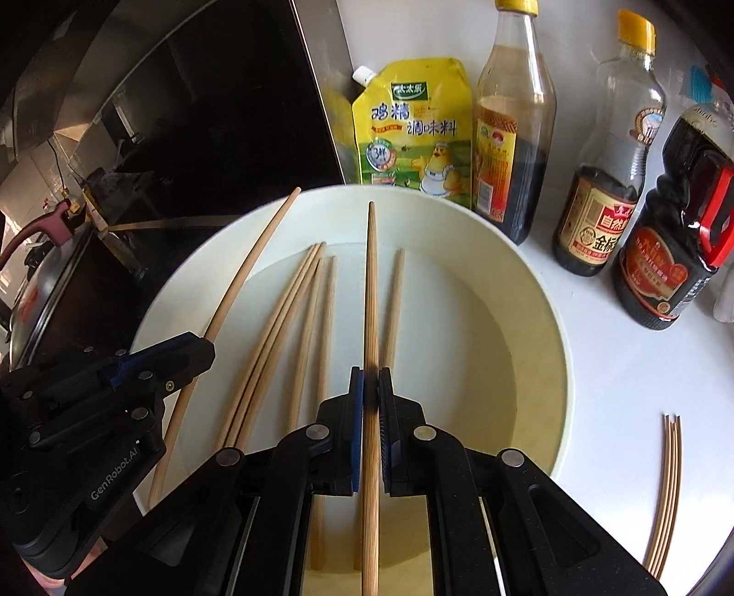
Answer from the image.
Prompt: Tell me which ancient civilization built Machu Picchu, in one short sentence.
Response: The Inca built Machu Picchu.

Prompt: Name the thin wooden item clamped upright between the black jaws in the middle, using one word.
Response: Chopstick

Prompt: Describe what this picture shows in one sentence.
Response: Black grippers hold thin wooden sticks over a large pale basin of water with more sticks in it, beside sauce bottles and a yellow pouch on a white counter.

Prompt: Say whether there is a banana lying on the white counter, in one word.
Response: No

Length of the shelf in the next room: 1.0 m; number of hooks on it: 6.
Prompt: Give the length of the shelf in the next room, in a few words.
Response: 1.0 m

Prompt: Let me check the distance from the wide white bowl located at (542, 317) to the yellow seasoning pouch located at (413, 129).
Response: 22.6 centimeters

